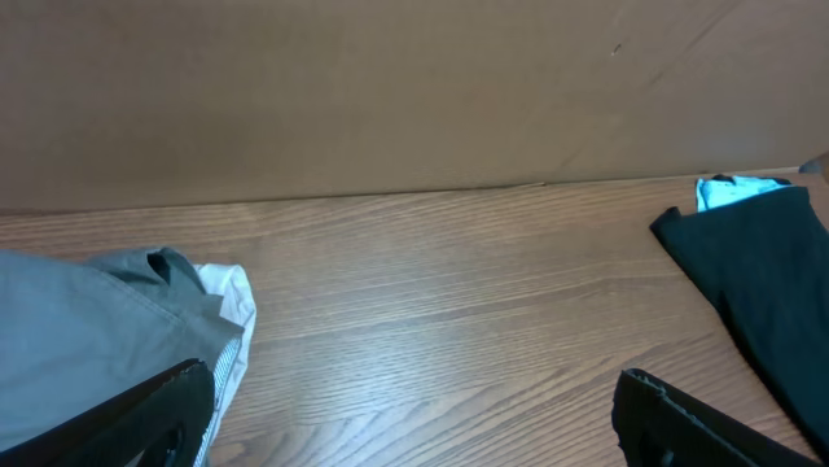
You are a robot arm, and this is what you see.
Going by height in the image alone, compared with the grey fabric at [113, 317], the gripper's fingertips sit lower.
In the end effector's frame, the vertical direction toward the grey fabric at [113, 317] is down.
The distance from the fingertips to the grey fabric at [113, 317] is 12.8 inches.
